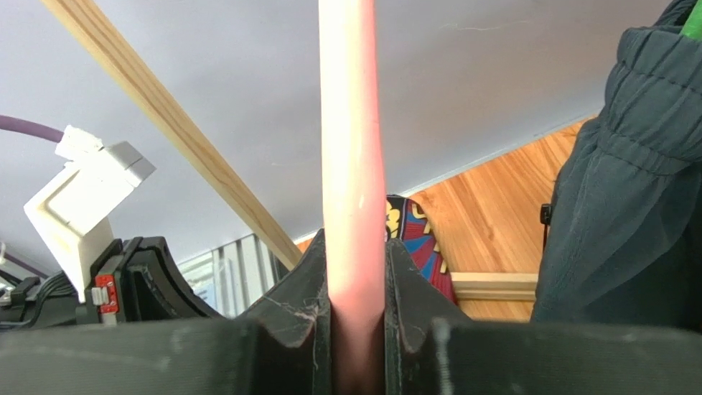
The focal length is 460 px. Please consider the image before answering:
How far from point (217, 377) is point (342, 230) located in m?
0.05

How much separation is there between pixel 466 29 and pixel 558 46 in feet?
0.47

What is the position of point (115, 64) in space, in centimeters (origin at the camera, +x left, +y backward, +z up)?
(16.6, -33.1, 9.4)

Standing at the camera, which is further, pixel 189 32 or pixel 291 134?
pixel 291 134

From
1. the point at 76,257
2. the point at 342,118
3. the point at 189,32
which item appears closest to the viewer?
the point at 342,118

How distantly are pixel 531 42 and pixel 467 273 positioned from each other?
0.30 m

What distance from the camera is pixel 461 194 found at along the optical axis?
64.8cm

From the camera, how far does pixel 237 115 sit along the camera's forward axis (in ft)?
1.83

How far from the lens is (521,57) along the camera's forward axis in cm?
59.0

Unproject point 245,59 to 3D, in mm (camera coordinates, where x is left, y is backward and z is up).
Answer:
(116, -510, 151)

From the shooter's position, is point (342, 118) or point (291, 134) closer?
point (342, 118)

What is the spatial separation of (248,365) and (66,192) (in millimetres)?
222

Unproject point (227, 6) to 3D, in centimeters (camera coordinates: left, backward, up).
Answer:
(12.3, -46.5, 19.1)

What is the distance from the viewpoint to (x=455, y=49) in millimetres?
560

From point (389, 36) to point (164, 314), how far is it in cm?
39.7

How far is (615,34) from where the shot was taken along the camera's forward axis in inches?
23.41

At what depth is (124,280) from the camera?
0.772 feet

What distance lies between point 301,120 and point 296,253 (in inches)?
6.53

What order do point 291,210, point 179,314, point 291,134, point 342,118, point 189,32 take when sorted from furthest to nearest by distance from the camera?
1. point 291,210
2. point 291,134
3. point 189,32
4. point 179,314
5. point 342,118

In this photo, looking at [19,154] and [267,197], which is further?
[267,197]

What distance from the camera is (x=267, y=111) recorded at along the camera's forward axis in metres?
0.56

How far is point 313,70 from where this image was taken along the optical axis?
0.54 metres

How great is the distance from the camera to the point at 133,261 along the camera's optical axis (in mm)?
246
